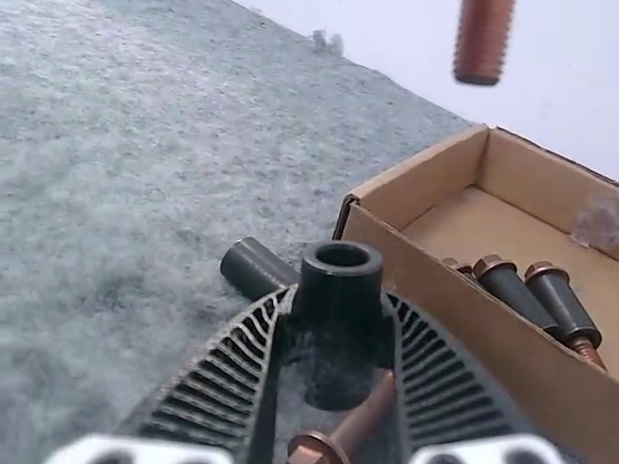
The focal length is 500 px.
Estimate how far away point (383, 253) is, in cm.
18.8
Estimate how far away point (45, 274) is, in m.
0.170
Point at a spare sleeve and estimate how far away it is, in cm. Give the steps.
Pixel: (252, 263)
Opposite edges: (241, 292), (272, 253)
Apparent size = √((272 − 241)² + (292 − 253)²) = 50 px
Real size ≈ 1.8 cm
Distance from the camera = focal length × real size ÷ apparent size = 500 × 1.8 ÷ 50 = 18.0 cm
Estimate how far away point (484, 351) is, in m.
0.173
